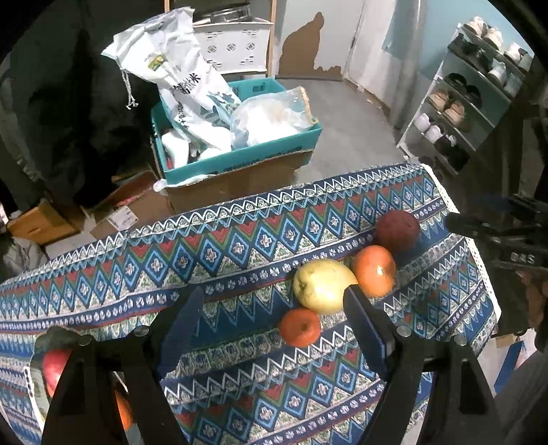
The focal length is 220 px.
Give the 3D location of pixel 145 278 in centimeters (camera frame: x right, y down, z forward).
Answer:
(-15.1, 6.5, 21.7)

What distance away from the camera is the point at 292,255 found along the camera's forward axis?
0.28 m

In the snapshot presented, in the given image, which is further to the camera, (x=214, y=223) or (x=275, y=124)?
(x=275, y=124)

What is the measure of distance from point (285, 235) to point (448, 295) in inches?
12.26

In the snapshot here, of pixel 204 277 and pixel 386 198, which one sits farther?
pixel 386 198

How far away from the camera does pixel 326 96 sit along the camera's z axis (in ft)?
4.19

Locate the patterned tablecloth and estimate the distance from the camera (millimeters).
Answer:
(238, 244), 273 millimeters

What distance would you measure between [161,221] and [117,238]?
2.91 inches

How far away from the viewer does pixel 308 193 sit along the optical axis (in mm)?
309

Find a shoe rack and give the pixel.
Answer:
(469,95)

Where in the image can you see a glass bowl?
(38,383)

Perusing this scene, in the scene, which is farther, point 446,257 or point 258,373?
point 446,257

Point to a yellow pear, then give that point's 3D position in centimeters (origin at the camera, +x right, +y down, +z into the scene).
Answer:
(321,286), at (4.8, 6.4, 20.8)

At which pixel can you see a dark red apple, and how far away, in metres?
(398, 231), 0.269 metres

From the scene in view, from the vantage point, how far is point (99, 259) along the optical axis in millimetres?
230

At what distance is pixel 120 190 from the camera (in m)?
0.57

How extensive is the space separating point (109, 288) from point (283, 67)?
1.62 meters

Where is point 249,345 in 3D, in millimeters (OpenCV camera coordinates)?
(-28, 140, 219)

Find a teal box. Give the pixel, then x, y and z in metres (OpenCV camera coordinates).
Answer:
(238,156), at (-0.067, -0.126, 0.395)

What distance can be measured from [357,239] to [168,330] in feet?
0.96

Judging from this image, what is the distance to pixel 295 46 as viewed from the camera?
1.14 meters

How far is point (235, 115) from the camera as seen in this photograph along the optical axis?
40.9 centimetres

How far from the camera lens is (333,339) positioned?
0.780 feet
